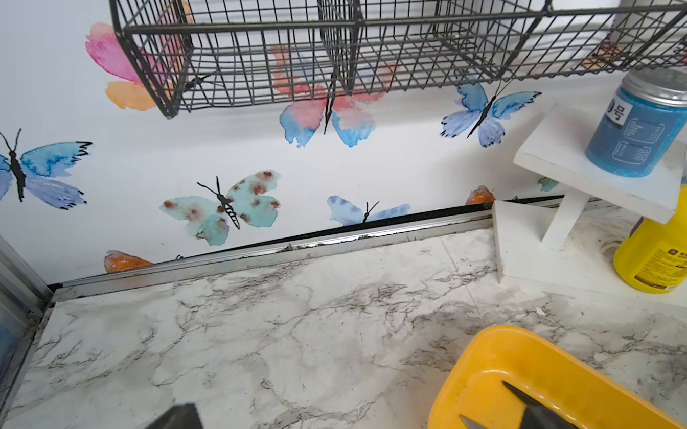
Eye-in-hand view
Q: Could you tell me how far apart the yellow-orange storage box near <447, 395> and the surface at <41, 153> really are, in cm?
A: 45.9
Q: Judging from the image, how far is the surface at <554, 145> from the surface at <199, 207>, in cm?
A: 43.7
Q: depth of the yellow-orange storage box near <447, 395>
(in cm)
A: 29.4
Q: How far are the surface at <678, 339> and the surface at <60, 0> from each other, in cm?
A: 71.2
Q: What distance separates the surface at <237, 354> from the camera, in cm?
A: 38.6
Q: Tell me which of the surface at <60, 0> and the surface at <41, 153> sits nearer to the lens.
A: surface at <60, 0>
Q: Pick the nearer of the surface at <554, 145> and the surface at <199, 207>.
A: surface at <554, 145>
